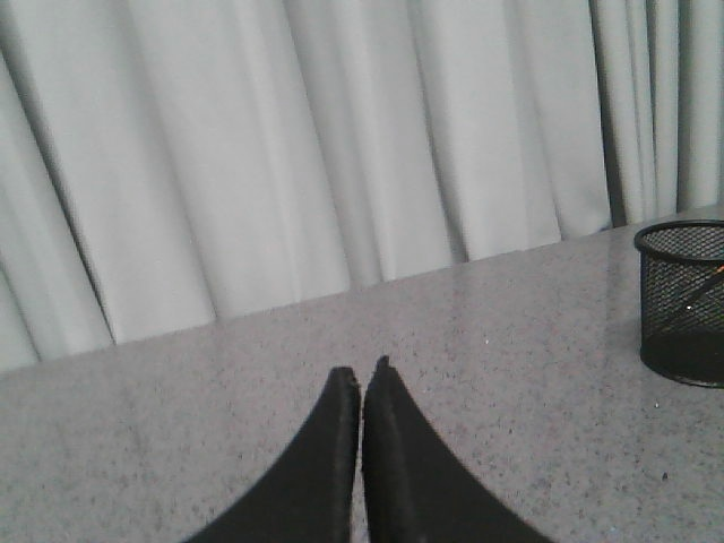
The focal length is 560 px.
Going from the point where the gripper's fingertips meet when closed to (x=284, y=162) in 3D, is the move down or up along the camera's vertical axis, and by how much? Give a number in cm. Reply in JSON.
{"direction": "up", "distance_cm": 12.2}

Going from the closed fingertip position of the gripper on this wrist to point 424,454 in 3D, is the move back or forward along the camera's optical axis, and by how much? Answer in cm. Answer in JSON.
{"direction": "back", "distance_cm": 3.6}

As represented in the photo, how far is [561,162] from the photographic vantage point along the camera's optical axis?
0.733 m

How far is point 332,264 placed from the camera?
0.633m

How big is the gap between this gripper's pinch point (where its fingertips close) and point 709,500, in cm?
27.7

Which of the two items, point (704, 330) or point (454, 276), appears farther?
point (454, 276)

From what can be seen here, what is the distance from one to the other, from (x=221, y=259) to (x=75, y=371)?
0.179 meters

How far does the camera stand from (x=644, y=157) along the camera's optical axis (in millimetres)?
735

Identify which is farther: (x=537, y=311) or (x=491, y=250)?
(x=491, y=250)

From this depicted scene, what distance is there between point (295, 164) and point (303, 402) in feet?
0.826

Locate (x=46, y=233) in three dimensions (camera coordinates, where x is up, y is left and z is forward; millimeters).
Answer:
(15, 298, 530)

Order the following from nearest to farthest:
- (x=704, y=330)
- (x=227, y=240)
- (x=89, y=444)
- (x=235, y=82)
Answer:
(x=704, y=330)
(x=89, y=444)
(x=235, y=82)
(x=227, y=240)

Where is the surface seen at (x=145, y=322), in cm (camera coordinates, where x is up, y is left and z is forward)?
(-7.7, 22.7, 58.4)

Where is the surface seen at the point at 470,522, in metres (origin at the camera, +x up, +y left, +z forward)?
(-0.031, -0.012, 0.064)

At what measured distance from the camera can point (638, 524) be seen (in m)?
0.289

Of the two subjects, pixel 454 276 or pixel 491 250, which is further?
pixel 491 250

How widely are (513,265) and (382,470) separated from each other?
60.3cm

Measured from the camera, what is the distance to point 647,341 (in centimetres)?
42.4

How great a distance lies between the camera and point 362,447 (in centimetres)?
10.3

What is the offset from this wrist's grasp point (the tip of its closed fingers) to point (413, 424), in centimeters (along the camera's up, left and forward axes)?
(0.5, -0.8, -2.8)

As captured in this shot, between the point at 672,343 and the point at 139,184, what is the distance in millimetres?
481

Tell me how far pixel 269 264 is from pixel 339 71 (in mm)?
221

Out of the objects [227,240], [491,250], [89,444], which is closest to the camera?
[89,444]

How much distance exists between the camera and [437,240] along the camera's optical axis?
67.6 centimetres

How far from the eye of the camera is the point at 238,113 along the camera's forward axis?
1.907 feet

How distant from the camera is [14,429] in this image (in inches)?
17.86

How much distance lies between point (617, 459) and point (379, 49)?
1.438 feet
